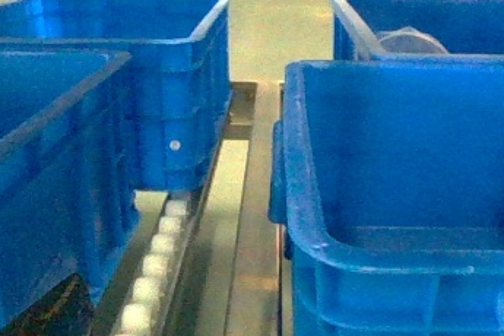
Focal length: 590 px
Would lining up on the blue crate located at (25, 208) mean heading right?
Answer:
nope
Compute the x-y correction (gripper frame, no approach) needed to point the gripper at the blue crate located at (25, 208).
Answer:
0.160 m to the left, 0.122 m down
